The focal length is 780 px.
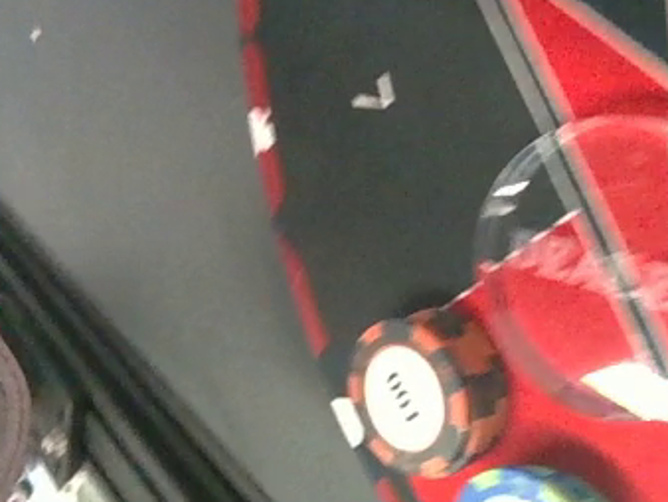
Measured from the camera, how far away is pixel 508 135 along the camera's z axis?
0.178 metres

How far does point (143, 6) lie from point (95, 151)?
79mm

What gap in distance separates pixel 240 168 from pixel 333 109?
0.179 ft

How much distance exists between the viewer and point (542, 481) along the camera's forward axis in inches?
6.50

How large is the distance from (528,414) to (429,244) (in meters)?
0.049

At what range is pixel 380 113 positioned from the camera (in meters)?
0.209

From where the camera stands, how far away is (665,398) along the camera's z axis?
15.2 cm

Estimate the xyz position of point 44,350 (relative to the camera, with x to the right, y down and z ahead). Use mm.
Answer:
(-159, 55, 417)

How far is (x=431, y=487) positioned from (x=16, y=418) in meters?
0.108

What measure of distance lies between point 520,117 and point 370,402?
0.082 metres

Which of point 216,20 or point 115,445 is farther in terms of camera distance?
point 115,445

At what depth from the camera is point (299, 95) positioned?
0.770ft

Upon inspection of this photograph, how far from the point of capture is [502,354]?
18.6 cm

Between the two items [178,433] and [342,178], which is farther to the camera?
[178,433]

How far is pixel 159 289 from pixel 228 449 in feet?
0.242

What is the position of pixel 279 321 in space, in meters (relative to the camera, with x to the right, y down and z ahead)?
(-0.018, 0.024, 0.258)

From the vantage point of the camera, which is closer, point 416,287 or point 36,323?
point 416,287

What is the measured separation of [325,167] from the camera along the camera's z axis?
0.751 ft

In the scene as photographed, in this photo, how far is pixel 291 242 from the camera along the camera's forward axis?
0.806ft

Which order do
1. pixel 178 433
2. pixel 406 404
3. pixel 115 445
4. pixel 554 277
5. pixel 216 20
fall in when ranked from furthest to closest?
pixel 115 445, pixel 178 433, pixel 216 20, pixel 406 404, pixel 554 277

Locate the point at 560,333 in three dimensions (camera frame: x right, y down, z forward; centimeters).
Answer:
(4.9, 1.8, 16.8)

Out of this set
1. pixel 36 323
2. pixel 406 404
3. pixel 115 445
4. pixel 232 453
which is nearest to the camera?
pixel 406 404

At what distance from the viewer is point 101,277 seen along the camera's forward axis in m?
0.370
